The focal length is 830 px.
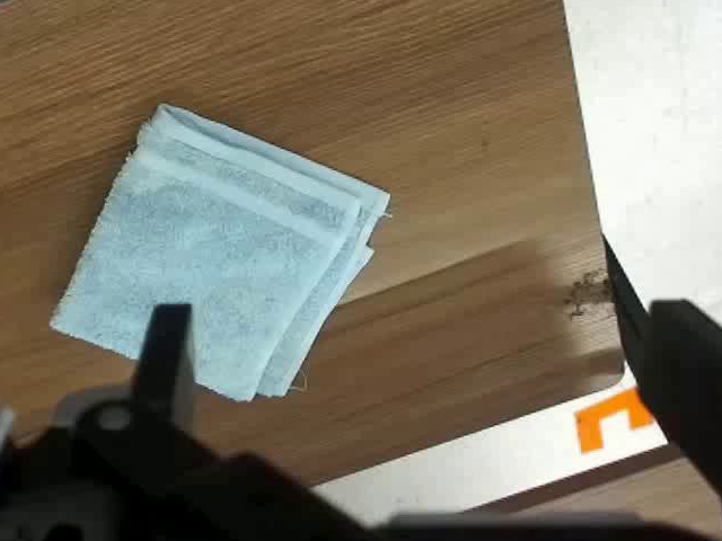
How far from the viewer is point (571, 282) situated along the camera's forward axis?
0.63m

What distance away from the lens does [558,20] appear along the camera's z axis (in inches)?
20.78

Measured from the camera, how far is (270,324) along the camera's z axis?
23.05 inches

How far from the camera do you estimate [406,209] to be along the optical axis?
0.58 metres

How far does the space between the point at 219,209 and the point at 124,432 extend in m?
0.45

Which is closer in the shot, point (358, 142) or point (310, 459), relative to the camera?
point (358, 142)

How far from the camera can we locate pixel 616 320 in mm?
658

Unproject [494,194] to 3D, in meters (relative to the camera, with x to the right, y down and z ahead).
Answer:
(0.092, -0.053, 0.586)

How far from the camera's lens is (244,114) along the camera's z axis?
0.53 metres

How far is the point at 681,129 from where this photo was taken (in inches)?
49.64

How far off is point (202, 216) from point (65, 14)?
153mm

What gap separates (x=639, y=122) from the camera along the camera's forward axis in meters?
1.24

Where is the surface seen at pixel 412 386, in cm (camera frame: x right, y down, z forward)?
(3.9, 9.0, 65.7)

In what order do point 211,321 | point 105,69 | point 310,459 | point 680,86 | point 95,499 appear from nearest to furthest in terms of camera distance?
1. point 95,499
2. point 105,69
3. point 211,321
4. point 310,459
5. point 680,86

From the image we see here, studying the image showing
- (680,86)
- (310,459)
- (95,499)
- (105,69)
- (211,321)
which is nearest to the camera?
(95,499)

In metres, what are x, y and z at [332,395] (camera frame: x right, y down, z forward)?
(-0.023, 0.097, 0.648)

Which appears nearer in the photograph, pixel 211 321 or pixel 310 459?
pixel 211 321

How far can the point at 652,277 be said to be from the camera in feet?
4.51

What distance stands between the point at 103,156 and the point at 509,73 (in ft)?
0.88

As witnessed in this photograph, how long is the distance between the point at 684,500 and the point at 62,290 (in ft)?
1.43

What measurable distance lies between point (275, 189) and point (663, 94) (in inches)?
34.00

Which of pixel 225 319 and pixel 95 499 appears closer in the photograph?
pixel 95 499

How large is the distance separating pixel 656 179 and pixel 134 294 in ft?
3.15
